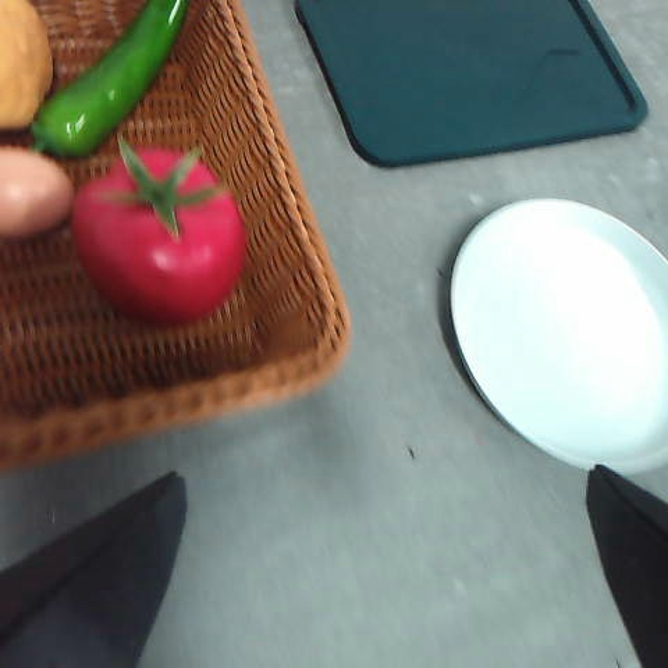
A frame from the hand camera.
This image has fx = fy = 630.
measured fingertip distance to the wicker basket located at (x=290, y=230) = 225 millimeters
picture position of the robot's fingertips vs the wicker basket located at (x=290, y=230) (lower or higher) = lower
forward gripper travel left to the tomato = 168 millimeters
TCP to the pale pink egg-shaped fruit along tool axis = 200 millimeters
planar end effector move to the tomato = left by 102 millimeters, then up by 8 millimeters
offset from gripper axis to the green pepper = left by 152 millimeters, then up by 79 millimeters
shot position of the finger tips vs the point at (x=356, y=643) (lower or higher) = higher
